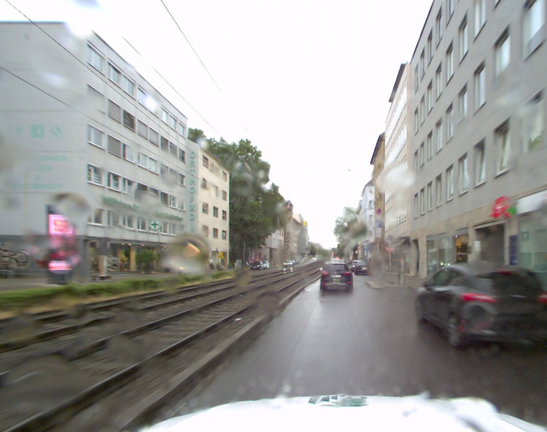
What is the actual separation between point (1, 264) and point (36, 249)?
2.85m

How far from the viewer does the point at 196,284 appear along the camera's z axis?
22054mm

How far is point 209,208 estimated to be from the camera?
5446cm

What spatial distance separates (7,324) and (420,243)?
2327 centimetres

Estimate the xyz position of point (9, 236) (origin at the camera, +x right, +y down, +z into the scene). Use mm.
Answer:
(-20292, 1900, 32211)

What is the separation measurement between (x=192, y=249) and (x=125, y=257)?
12669 millimetres

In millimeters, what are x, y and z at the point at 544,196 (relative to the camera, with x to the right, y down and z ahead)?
(7997, -620, 9506)

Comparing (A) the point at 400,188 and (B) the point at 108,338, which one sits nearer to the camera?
(B) the point at 108,338

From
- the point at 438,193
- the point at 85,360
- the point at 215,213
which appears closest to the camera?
the point at 85,360

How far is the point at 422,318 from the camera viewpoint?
7939mm

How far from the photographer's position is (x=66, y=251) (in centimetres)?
2414

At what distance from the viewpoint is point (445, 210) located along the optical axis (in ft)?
63.4

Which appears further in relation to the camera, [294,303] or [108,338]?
[294,303]

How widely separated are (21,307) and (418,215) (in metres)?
23.7

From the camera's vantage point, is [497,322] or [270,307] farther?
[270,307]

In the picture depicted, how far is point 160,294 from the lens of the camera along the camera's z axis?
670 inches

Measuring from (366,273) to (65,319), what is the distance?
2971cm

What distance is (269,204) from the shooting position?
67.6 meters

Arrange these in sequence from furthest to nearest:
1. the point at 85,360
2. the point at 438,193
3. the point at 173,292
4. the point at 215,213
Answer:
1. the point at 215,213
2. the point at 438,193
3. the point at 173,292
4. the point at 85,360

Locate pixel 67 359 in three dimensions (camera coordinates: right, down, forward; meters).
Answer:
(-3.19, 2.28, 6.08)

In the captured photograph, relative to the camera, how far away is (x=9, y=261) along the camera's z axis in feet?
105

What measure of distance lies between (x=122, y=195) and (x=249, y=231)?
34.9 m

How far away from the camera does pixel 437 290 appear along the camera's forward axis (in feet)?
22.0
